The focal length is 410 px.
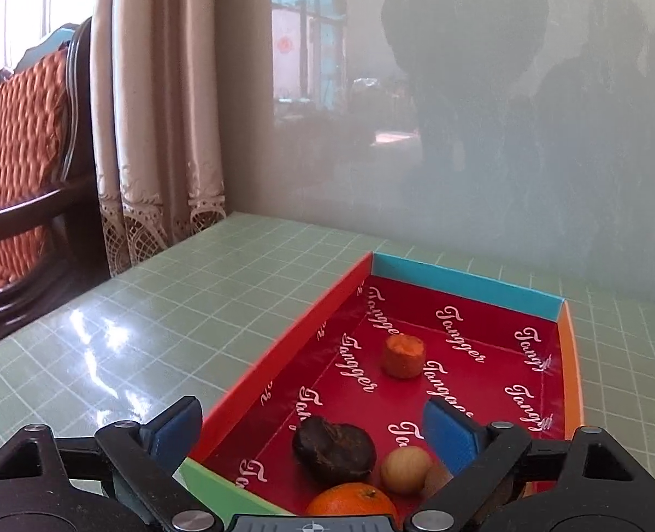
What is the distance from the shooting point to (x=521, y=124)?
43.4cm

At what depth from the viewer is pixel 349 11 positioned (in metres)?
0.475

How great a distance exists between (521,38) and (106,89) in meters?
0.563

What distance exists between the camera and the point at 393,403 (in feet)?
0.824

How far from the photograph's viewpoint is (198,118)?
557 mm

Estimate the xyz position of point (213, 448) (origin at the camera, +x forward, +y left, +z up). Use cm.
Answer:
(16.4, 5.1, -8.1)

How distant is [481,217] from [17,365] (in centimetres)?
52.9

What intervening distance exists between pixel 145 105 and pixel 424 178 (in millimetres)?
404

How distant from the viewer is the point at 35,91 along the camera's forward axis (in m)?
0.632

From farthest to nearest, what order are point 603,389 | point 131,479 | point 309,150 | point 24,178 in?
point 24,178 → point 309,150 → point 603,389 → point 131,479

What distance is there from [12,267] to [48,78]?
430 mm

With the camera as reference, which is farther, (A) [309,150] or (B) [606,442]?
(A) [309,150]

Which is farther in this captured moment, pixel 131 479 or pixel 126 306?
pixel 126 306

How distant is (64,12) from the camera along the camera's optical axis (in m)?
0.877

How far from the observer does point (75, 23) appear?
25.24 inches

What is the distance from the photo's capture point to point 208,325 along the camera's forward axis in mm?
327

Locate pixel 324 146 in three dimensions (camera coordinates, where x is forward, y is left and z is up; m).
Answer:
(0.567, 0.003, 0.171)

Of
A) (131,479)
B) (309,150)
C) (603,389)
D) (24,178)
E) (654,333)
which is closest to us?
(131,479)

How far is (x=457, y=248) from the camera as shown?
526mm

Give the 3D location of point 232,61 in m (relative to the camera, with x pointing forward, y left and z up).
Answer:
(0.578, 0.146, 0.327)

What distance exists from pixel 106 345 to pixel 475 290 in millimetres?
299

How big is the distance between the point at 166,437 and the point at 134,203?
0.535 metres

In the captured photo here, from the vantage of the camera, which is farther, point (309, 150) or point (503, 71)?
point (309, 150)
